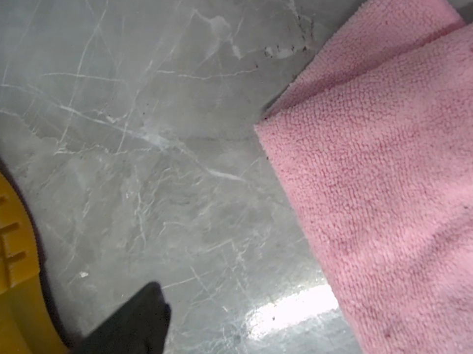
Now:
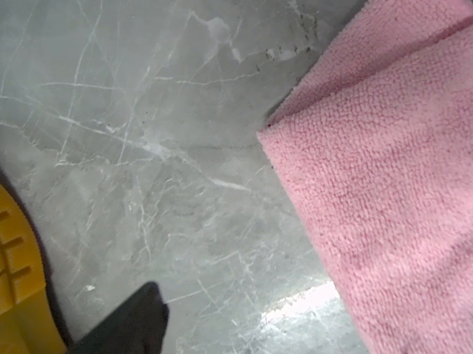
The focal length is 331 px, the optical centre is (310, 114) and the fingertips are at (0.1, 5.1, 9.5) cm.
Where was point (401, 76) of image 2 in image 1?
[389, 75]
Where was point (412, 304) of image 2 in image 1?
[395, 289]
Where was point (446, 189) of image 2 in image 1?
[428, 181]
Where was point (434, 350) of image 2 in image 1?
[415, 332]
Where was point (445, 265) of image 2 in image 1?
[426, 252]
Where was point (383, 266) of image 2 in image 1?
[369, 253]
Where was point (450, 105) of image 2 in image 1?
[433, 103]
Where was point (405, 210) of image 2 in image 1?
[390, 200]
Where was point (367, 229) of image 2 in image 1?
[355, 217]
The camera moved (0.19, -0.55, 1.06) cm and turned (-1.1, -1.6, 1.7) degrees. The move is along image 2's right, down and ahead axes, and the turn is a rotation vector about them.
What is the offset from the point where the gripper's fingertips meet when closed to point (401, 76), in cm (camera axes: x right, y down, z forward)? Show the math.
Same point in image 1: (389, 75)
Lens distortion: small, but non-square pixels can throw off triangulation
Depth by eye: about 12.9 cm
Right of the camera = (x - centre x) * depth / focal length = (401 - 310) * 12.9 / 331 = 3.5 cm
Down from the camera = (y - centre y) * depth / focal length = (76 - 114) * 12.9 / 331 = -1.5 cm
From the fingertips = (right, down, depth) - fingertips = (3.5, -1.5, 12.9) - (0.1, 5.1, 9.5) = (3.4, -6.6, 3.4) cm
Between the fingers? no
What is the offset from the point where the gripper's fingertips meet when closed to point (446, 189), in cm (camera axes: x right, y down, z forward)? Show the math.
Same point in image 1: (428, 181)
Lens distortion: small
With the camera's turn undone = (428, 181) rotated by (1.1, 1.6, -1.7) degrees = (440, 171)
Disparity in y = 171 - 189 = -18 px
Pixels from centre = 171 - 114 = 57 px
Depth = (focal length * move down - pixels from centre * move ahead) / disparity = (331 * (-0.55) - 57 * 1.06) / (-18) = (-182.05 - 60.42) / (-18) = -242.47 / (-18) = 13.5 cm
Right of the camera = (x - centre x) * depth / focal length = (446 - 310) * 13.5 / 331 = 5.5 cm
Down from the camera = (y - centre y) * depth / focal length = (189 - 114) * 13.5 / 331 = 3.1 cm
From the fingertips = (right, down, depth) - fingertips = (5.5, 3.1, 13.5) - (0.1, 5.1, 9.5) = (5.4, -2.0, 4.0) cm
Between the fingers? no
